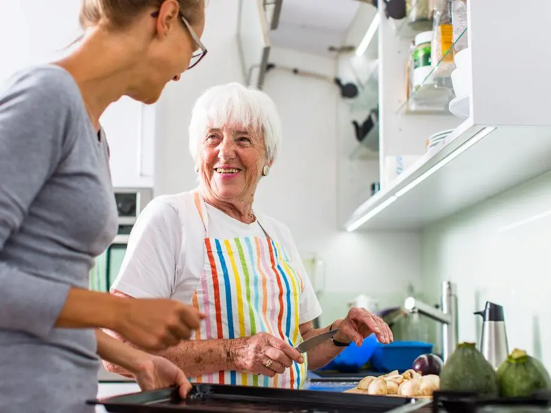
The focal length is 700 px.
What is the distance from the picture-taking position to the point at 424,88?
1.91 metres

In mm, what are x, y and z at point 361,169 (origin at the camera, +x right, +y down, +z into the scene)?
(377, -161, 3072)

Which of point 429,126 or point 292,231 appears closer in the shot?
point 429,126

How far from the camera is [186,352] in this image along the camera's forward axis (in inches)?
52.6

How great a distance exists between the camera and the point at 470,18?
1268 millimetres

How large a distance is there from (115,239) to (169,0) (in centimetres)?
187

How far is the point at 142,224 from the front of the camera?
1425 millimetres

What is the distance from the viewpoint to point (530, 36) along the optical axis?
1.28 meters

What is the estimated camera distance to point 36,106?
70 cm

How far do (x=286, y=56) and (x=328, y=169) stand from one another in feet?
1.80

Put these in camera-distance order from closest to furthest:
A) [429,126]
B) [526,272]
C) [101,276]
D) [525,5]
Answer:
[525,5] → [526,272] → [429,126] → [101,276]

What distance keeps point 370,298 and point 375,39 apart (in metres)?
1.08

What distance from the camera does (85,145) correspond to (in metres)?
0.76

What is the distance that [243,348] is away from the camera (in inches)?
51.4

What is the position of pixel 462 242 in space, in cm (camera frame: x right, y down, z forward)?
(65, 12, 243)

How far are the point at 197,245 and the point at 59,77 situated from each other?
0.76 m

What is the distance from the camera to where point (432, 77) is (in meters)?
1.78

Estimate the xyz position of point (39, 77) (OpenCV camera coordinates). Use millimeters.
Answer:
(-244, -133, 714)

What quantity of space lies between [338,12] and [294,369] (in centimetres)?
172

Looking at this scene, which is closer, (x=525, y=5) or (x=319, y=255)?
(x=525, y=5)

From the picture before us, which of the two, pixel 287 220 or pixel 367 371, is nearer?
pixel 367 371

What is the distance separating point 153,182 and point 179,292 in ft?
4.49

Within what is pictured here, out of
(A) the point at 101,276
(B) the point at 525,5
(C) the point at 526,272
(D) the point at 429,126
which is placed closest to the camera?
(B) the point at 525,5
